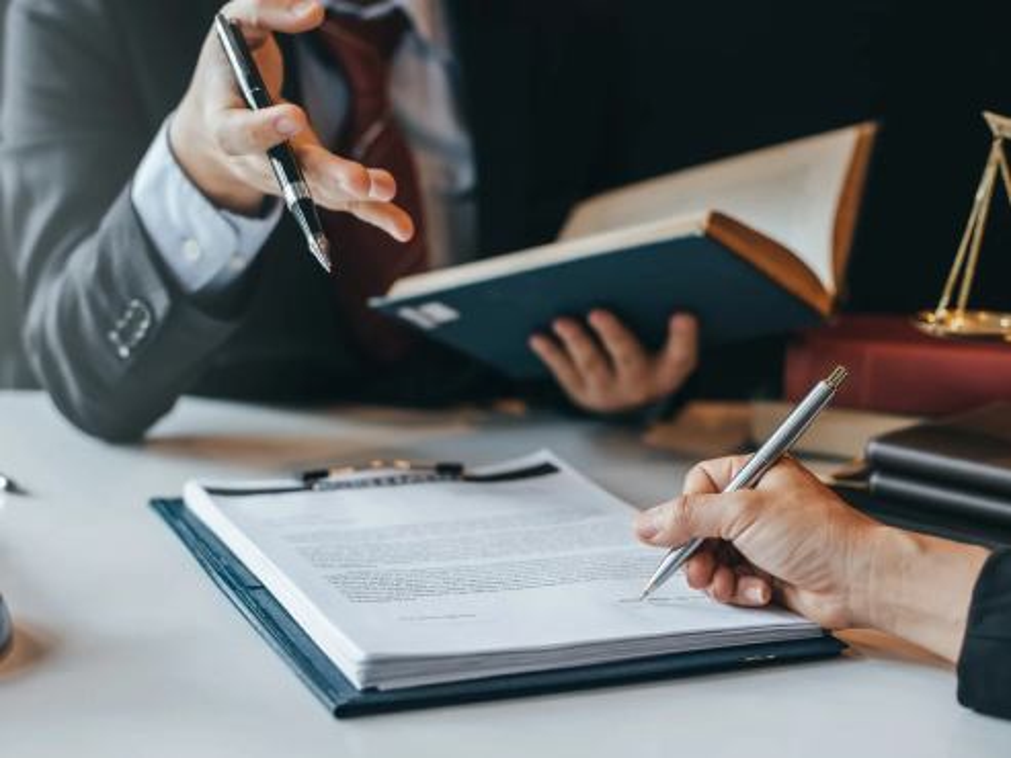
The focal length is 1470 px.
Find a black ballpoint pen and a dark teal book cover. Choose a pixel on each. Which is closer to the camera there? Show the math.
Black ballpoint pen: at (281, 150), depth ≈ 67.1 cm
Dark teal book cover: at (616, 289), depth ≈ 83.1 cm
Compare the depths: 67.1 < 83.1
Closer to the camera: black ballpoint pen
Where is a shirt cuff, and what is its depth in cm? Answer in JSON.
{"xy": [195, 224], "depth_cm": 82.6}
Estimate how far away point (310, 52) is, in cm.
102.8
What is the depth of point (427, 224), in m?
1.078
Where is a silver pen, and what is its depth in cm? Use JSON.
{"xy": [759, 466], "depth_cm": 61.9}
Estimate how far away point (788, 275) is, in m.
0.772
